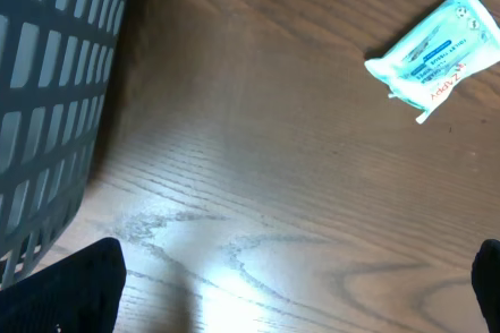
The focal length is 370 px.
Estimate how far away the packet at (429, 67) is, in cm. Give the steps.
True span ≈ 12.0 cm
Edge pixels: (393, 97), (491, 16)
Span in pixels = √((491 − 393)² + (97 − 16)²) = 127 px
Depth = focal length × true span ÷ span in pixels = 370 × 12.0 ÷ 127 = 35.0 cm
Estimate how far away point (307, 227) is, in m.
0.370
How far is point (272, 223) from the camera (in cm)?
36.3
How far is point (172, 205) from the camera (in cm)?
34.4
